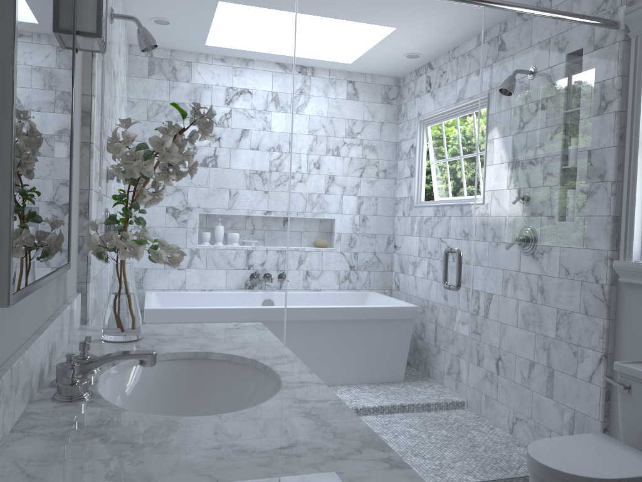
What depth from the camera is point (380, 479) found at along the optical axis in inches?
32.3

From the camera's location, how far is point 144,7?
253 inches

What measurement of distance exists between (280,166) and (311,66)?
4.95 ft

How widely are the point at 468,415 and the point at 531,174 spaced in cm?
247

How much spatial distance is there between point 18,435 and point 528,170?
5548mm

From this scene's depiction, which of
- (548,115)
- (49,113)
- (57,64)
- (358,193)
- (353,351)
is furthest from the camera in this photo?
(358,193)

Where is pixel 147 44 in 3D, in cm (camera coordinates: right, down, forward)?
(-172, -194, 551)

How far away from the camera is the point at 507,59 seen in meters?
6.36

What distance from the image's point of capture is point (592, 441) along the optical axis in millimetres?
2113

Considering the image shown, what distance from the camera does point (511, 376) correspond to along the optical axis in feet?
16.4

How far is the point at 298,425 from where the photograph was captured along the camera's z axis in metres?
1.03

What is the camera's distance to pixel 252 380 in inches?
57.8

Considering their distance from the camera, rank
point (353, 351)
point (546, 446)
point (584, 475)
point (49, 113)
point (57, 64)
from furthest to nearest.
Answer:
point (353, 351) → point (546, 446) → point (584, 475) → point (57, 64) → point (49, 113)

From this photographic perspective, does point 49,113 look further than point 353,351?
No

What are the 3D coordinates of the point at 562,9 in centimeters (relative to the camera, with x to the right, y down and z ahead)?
(128, -123, 295)

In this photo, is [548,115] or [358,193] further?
[358,193]

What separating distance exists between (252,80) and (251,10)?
36.5 inches

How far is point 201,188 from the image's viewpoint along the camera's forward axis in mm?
6374

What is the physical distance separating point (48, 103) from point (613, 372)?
2.59 metres

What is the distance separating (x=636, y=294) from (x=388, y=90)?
17.2ft

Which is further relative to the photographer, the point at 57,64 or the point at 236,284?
the point at 236,284

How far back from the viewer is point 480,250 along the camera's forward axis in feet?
18.2

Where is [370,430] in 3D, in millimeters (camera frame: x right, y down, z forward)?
(91, 345, 1014)
